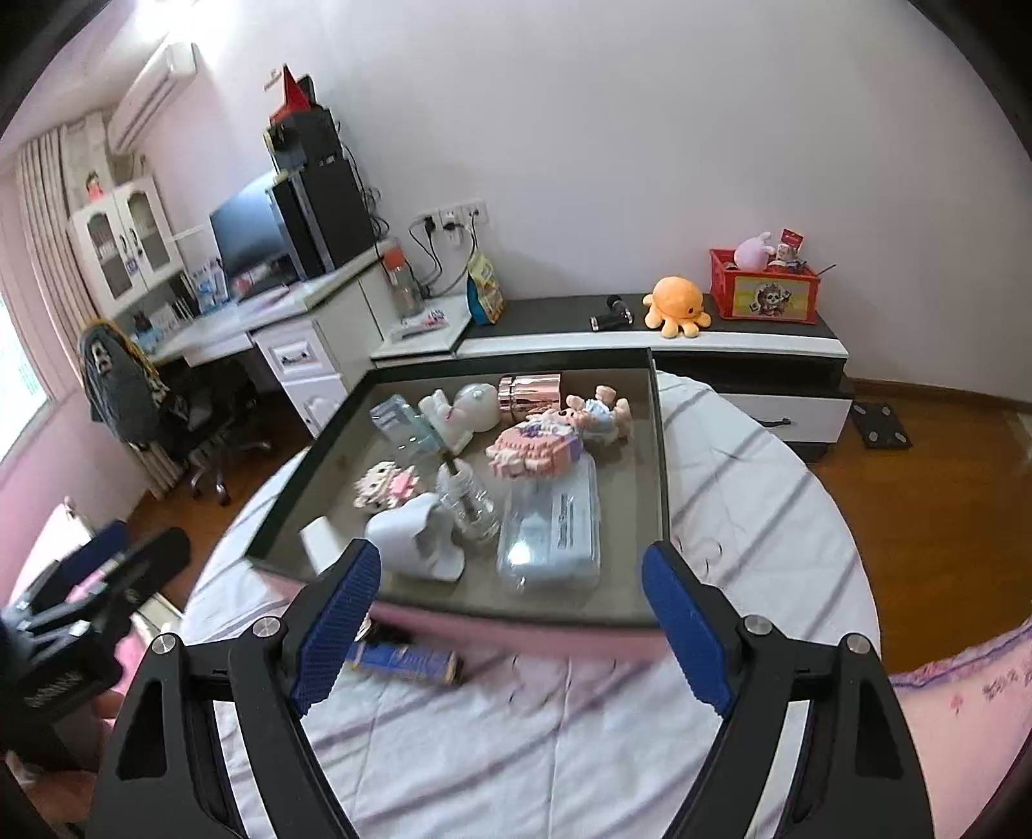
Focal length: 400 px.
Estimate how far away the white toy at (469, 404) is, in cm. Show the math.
Physical span: about 6.3 cm
Endpoints: (434, 430), (494, 386)
Span in the image = sqrt((494 - 434)^2 + (430 - 386)^2) = 74 px
Depth = focal length * physical span / span in the image = 400 * 6.3 / 74 = 34.1 cm
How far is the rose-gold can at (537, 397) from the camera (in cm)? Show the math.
Physical span: about 5.1 cm
Endpoints: (499, 400), (560, 396)
Span in the image = sqrt((560 - 499)^2 + (400 - 396)^2) = 61 px
Depth = focal length * physical span / span in the image = 400 * 5.1 / 61 = 33.4 cm
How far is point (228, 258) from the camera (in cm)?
129.0
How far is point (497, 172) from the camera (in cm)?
106.5
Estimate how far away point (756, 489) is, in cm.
24.6
